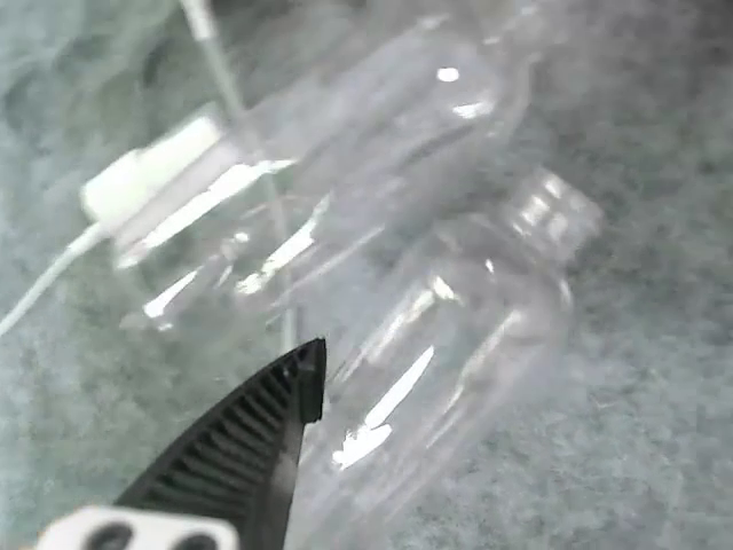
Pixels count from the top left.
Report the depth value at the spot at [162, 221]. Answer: Around 0.157 m.
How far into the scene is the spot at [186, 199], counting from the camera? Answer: 0.154 m or so.
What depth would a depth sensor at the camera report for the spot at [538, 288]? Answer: Around 0.143 m.
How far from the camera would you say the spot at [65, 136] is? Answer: Depth: 0.156 m.
